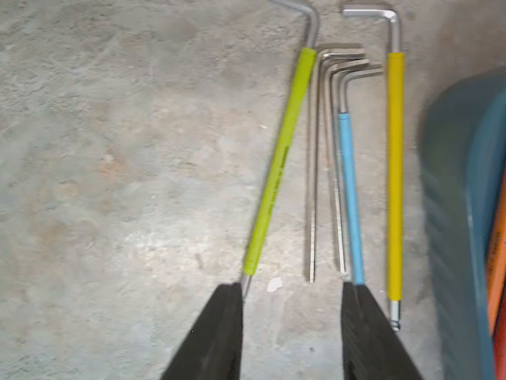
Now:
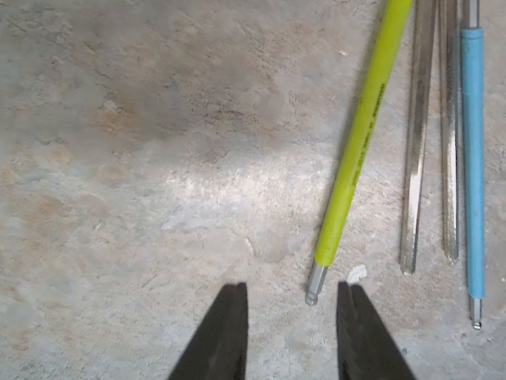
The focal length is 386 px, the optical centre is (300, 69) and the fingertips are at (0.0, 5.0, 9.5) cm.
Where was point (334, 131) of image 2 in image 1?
[257, 178]
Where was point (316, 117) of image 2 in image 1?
[245, 168]
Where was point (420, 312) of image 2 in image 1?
[322, 316]
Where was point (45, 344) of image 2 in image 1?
[39, 338]
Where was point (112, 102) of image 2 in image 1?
[110, 155]
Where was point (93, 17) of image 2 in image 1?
[104, 101]
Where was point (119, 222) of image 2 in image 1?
[106, 240]
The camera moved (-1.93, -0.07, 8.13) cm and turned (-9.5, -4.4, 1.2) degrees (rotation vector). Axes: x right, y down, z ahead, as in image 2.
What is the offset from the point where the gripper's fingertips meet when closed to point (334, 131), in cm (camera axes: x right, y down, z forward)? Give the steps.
In image 1: (257, 178)
Lens distortion: small
Without the rotation = (257, 178) rotated by (9.5, 4.4, -1.2) degrees = (289, 112)
Disparity in x = 289 − 334 = -45 px
Pixels from centre = 289 − 300 = -11 px
Depth = (focal length × move right − pixels from centre × move ahead) / disparity = (386 × (-1.93) − (-11) × 8.13) / (-45) = (-744.98 − (-89.43)) / (-45) = -655.55 / (-45) = 14.6 cm
Right of the camera = (x − centre x) × depth / focal length = (334 − 300) × 14.6 / 386 = 1.3 cm
Down from the camera = (y − centre y) × depth / focal length = (131 − 69) × 14.6 / 386 = 2.3 cm
From the fingertips = (right, down, depth) − fingertips = (1.3, 2.3, 14.6) − (0.0, 5.0, 9.5) = (1.3, -2.7, 5.1) cm
Would the fingertips close on that exact spot? no
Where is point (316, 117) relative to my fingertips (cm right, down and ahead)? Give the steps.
In image 1: (245, 168)
Lens distortion: small
Without the rotation = (245, 168) rotated by (9.5, 4.4, -1.2) degrees = (277, 102)
Disparity in x = 277 − 316 = -39 px
Pixels from centre = 277 − 300 = -23 px
Depth = (focal length × move right − pixels from centre × move ahead) / disparity = (386 × (-1.93) − (-23) × 8.13) / (-39) = (-744.98 − (-186.99)) / (-39) = -557.99 / (-39) = 14.3 cm
Right of the camera ≈ 0.6 cm
Down from the camera ≈ 1.6 cm
From the fingertips = (right, down, depth) − fingertips = (0.6, 1.6, 14.3) − (0.0, 5.0, 9.5) = (0.6, -3.4, 4.8) cm
Would the fingertips close on that exact spot? no
